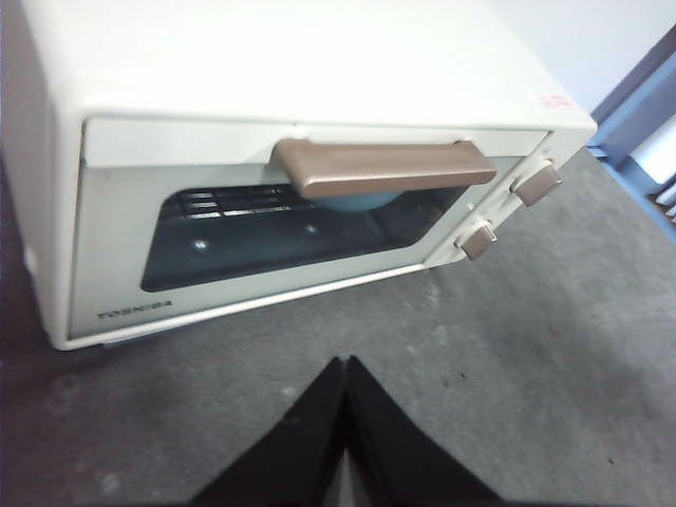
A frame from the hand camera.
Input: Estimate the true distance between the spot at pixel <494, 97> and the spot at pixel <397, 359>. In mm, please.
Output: 227
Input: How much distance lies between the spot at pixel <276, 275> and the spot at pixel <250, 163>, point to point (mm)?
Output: 136
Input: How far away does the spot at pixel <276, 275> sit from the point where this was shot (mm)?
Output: 336
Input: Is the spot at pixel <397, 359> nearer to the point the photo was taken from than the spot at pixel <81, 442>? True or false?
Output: false
